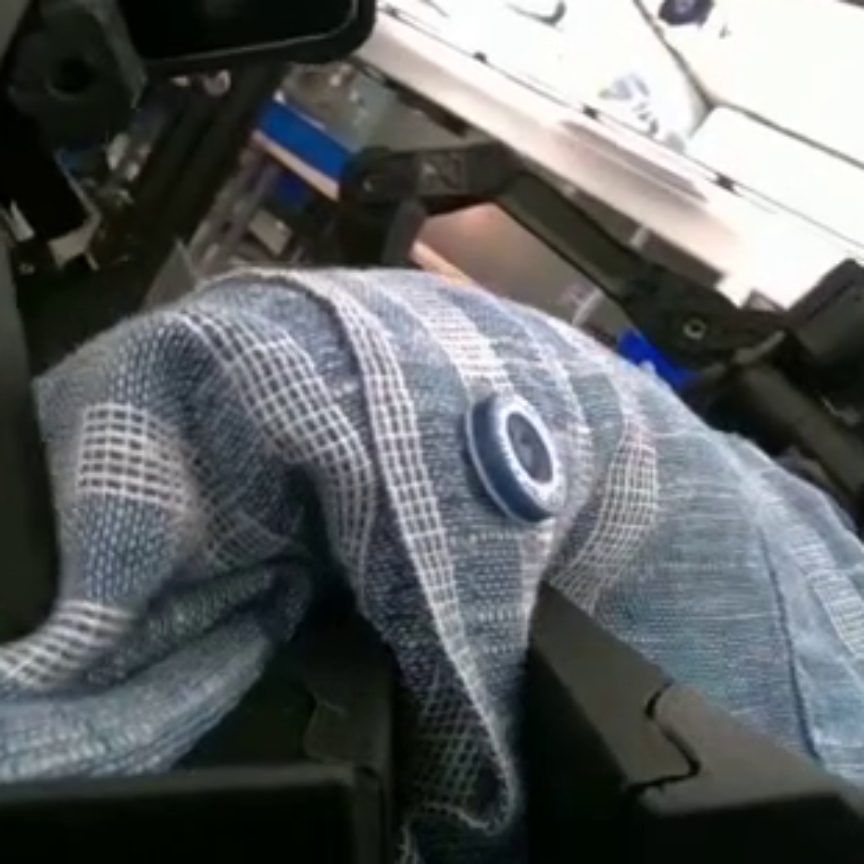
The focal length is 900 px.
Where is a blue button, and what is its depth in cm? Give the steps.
Position in the image: (518, 454)
Edge pixels: (489, 395), (540, 521)
Apparent size = √((540 − 489)² + (521 − 395)²) = 136 px
True size ≈ 1.2 cm
Distance = focal length × true size / apparent size = 900 × 1.2 / 136 = 7.9 cm
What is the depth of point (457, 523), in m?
0.077
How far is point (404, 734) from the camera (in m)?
0.065
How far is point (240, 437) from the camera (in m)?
0.076
